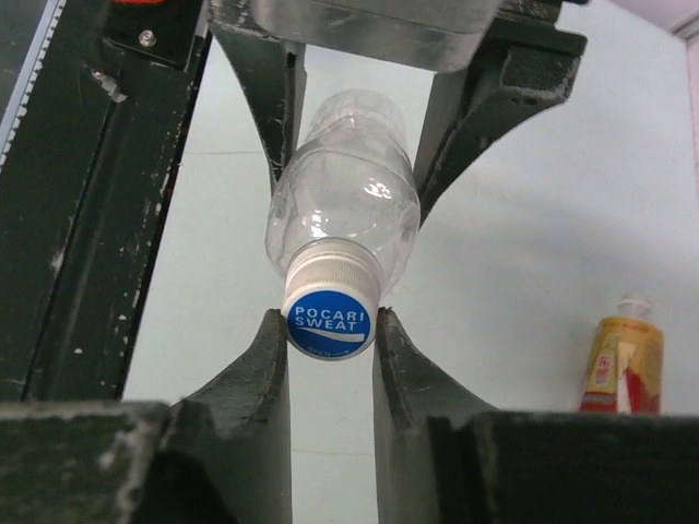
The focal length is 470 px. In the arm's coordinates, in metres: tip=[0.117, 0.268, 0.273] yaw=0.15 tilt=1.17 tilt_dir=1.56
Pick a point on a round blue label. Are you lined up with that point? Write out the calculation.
Round blue label: pixel (328, 317)
Going straight down, the gripper lands at: (334, 318)
Error right in the image ≈ -0.007 m
Error up in the image ≈ -0.001 m
Image right, in the arm's axes = (cos(yaw), sin(yaw)) = (cos(0.15), sin(0.15)) = (0.989, 0.149)
Image up, in the arm's axes = (-sin(yaw), cos(yaw)) = (-0.149, 0.989)
Move = error right × image right + error up × image up = -0.007 × (0.989, 0.149) + (-0.001) × (-0.149, 0.989) = (-0.007, -0.002) m
New position = tip + move = (0.117, 0.268) + (-0.007, -0.002) = (0.110, 0.266) m
Distance to move = √((-0.007)² + (-0.002)²) = 0.007 m
Lined up (within 0.02 m)? 0.007 < 0.02, so yes
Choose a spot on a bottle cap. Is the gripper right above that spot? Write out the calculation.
Bottle cap: pixel (334, 272)
Going straight down, the gripper lands at: (334, 318)
Error right in the image ≈ -0.005 m
Error up in the image ≈ 0.012 m
Image right, in the arm's axes = (cos(yaw), sin(yaw)) = (cos(0.15), sin(0.15)) = (0.989, 0.149)
Image up, in the arm's axes = (-sin(yaw), cos(yaw)) = (-0.149, 0.989)
Move = error right × image right + error up × image up = -0.005 × (0.989, 0.149) + 0.012 × (-0.149, 0.989) = (-0.007, 0.011) m
New position = tip + move = (0.117, 0.268) + (-0.007, 0.011) = (0.110, 0.279) m
Distance to move = √((-0.007)² + 0.011²) = 0.013 m
Lined up (within 0.02 m)? 0.013 < 0.02, so yes
